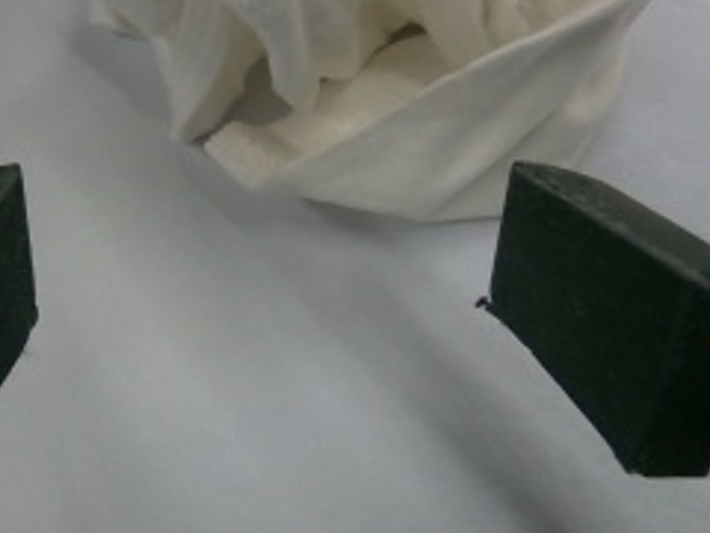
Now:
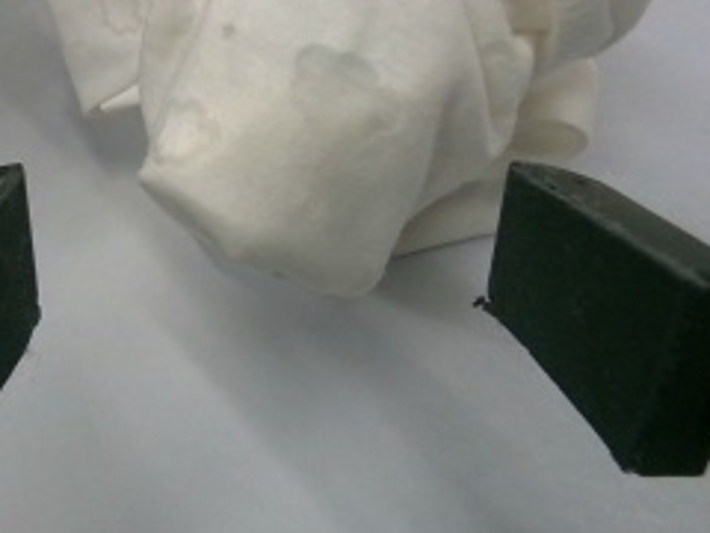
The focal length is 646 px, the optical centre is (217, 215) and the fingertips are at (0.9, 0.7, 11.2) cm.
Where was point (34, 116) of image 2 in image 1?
[39, 50]
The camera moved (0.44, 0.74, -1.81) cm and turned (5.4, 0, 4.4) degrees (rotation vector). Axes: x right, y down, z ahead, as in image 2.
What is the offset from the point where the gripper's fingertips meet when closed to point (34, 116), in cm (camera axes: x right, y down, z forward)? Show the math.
In image 1: (39, 50)
Lens distortion: small
With the camera's turn undone = (39, 50) rotated by (-5.4, 0, -4.4) degrees = (33, 127)
Parallax in y = 127 - 116 = 11 px
Pixels from centre = 127 - 215 = -88 px
Depth = (focal length * move down - pixels from centre * move ahead) / parallax = (646 * 0.74 - (-88) * (-1.81)) / 11 = (478.04 - 159.28) / 11 = 318.76 / 11 = 29.0 cm
Right of the camera = (x - centre x) * depth / focal length = (34 - 217) * 29.0 / 646 = -8.2 cm
Down from the camera = (y - centre y) * depth / focal length = (116 - 215) * 29.0 / 646 = -4.4 cm
Offset = (right, down, depth) - fingertips = (-8.2, -4.4, 29.0) - (0.9, 0.7, 11.2) = (-9.1, -5.1, 17.8) cm
Between the fingers? no
